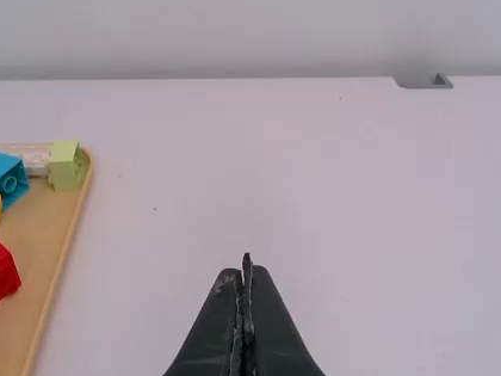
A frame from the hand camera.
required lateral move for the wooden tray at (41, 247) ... left
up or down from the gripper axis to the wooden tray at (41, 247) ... down
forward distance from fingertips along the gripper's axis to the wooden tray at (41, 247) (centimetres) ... 19.4
